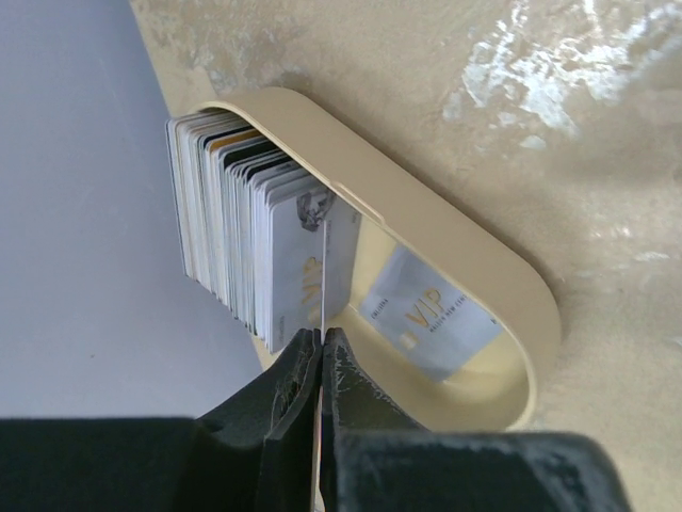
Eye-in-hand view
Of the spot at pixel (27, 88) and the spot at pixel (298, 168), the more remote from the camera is the spot at pixel (27, 88).
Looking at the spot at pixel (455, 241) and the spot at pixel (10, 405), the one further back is the spot at pixel (10, 405).
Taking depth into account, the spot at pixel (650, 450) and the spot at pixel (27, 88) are 37.2 centimetres apart.
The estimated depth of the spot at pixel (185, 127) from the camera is 18.4 centimetres.
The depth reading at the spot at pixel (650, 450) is 18.4 centimetres.
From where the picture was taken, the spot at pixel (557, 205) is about 16.3 centimetres away.
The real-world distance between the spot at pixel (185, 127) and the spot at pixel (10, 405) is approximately 22.3 centimetres.
